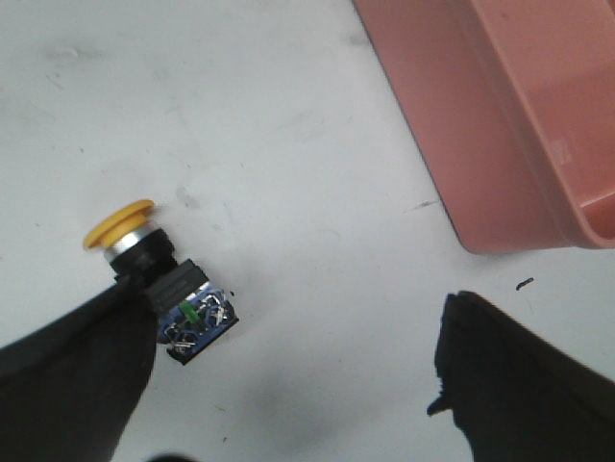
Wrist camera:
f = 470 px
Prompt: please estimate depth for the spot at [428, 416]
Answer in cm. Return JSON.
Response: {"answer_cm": 26.9}

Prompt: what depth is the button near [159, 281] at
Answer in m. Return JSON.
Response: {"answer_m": 0.221}

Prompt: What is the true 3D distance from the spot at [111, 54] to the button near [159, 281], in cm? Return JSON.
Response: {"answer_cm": 13.9}

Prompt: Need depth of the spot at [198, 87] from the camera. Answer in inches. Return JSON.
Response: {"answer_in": 11.0}

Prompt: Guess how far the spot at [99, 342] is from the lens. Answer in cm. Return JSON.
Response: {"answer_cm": 8.2}

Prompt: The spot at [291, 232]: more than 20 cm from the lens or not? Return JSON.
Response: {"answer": true}

